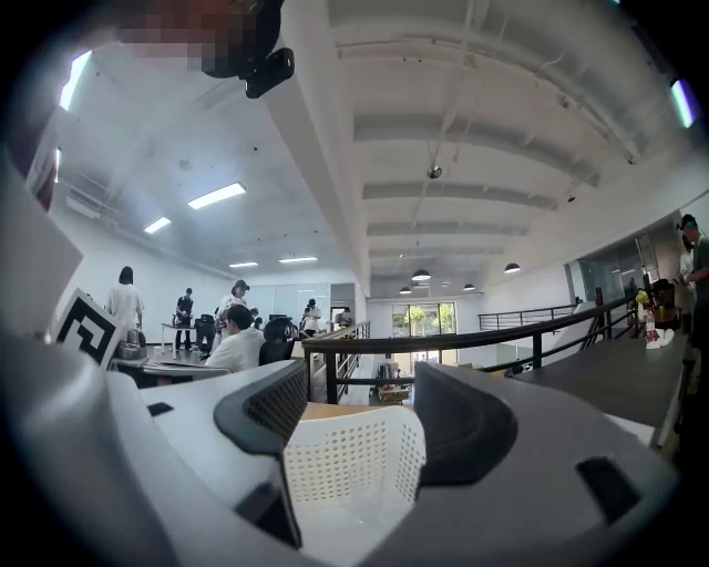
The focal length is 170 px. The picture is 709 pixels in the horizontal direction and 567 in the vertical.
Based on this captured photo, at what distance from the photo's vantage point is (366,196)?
333.2cm

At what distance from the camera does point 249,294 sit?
5915 mm

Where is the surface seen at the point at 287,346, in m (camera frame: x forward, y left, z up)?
(1.163, 0.544, -0.481)

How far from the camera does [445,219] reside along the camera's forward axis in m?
4.282

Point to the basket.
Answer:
(356,466)

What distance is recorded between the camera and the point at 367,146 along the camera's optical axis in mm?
2270

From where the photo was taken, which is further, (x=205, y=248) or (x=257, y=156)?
(x=205, y=248)

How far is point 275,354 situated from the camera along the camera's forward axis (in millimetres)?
1071

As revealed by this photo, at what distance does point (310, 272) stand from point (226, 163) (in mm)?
4161

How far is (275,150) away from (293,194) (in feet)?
3.756

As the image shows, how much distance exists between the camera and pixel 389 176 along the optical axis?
295.1cm

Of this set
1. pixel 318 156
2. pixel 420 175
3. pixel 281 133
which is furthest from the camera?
pixel 420 175

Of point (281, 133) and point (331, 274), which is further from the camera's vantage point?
point (331, 274)

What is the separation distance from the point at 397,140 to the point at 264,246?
5.441 m

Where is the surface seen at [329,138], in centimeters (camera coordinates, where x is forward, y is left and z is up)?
(109.6, 24.3, 114.4)

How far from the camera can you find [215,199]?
1929 millimetres

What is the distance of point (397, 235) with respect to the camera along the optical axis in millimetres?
4686

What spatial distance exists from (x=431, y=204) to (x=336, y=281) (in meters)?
3.782
